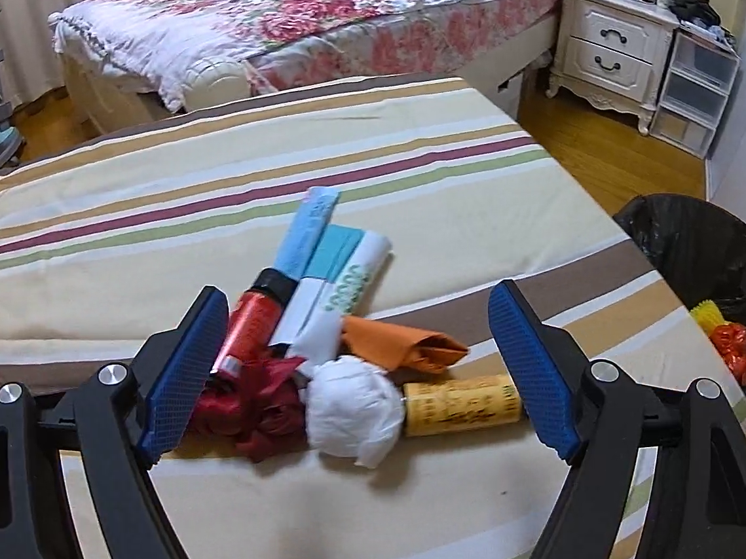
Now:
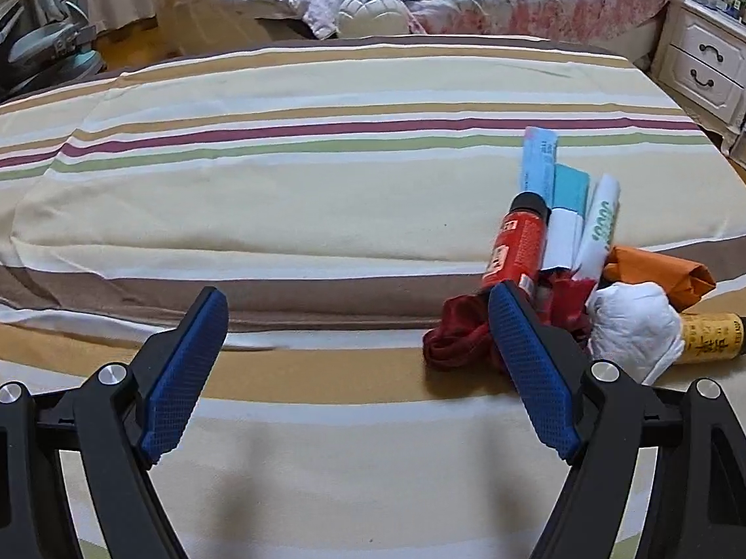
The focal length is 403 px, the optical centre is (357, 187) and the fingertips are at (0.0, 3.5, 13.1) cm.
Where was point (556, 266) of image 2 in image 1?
[280, 343]
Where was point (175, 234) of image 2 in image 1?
[21, 327]
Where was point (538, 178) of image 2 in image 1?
[290, 248]
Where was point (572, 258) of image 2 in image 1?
[297, 333]
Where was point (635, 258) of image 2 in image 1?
[359, 329]
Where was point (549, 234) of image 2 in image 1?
[287, 308]
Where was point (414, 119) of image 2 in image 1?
[204, 199]
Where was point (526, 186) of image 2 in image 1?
[279, 259]
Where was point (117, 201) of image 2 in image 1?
out of view
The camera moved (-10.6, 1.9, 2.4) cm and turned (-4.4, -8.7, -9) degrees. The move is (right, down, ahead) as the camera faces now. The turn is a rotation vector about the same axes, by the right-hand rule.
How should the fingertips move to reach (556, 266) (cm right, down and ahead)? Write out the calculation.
Match in image 1: (280, 343)
Lens distortion: too large to triangulate
Depth by eye ≈ 16.0 cm
Right of the camera ≈ 8.8 cm
Down from the camera ≈ 3.5 cm
From the fingertips = (right, down, depth) - fingertips = (8.8, 3.5, 16.0) - (0.0, 3.5, 13.1) = (8.8, 0.0, 2.9) cm
Between the fingers? no
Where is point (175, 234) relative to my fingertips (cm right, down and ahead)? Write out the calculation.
Match in image 1: (21, 327)
Lens distortion: too large to triangulate
Depth by eye ≈ 19.7 cm
Right of the camera ≈ -9.6 cm
Down from the camera ≈ 2.5 cm
From the fingertips = (right, down, depth) - fingertips = (-9.6, 2.5, 19.7) - (0.0, 3.5, 13.1) = (-9.6, -1.0, 6.6) cm
Between the fingers? no
